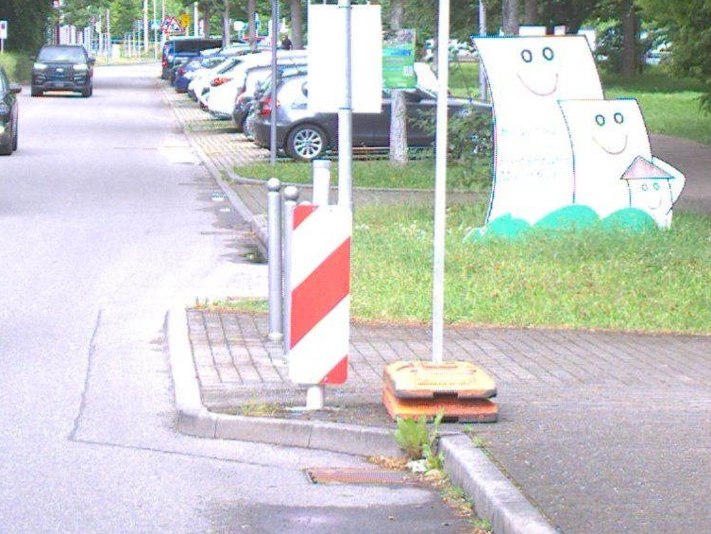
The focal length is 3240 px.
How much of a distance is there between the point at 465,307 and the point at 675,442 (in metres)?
7.91

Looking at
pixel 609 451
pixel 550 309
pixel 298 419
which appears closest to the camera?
pixel 609 451

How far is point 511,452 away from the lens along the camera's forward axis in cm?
1236

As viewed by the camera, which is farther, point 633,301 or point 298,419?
point 633,301

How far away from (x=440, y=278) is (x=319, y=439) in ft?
29.6

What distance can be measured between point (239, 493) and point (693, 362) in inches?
250

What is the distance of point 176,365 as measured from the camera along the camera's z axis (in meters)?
17.2

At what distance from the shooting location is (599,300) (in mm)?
21558

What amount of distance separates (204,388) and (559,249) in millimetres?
9640

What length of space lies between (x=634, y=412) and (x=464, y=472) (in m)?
1.97

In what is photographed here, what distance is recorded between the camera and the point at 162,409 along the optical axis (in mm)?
14769

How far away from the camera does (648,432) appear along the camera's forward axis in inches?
519

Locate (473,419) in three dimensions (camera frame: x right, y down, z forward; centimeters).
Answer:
(48, 61, 1314)

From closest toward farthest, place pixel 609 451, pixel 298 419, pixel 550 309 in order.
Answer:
pixel 609 451 < pixel 298 419 < pixel 550 309

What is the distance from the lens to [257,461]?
13075 millimetres

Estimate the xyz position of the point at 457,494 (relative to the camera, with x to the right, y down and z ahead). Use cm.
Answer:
(38, 84, 1208)

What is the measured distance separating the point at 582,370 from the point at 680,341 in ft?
8.63

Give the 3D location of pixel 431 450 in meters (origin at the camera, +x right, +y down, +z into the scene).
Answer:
(0.30, 0.71, 12.75)

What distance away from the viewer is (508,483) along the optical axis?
11.4 meters

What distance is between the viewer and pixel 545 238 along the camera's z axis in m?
27.0

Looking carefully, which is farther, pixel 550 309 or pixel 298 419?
pixel 550 309

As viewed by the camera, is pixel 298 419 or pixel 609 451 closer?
pixel 609 451

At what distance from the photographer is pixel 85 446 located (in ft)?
44.4
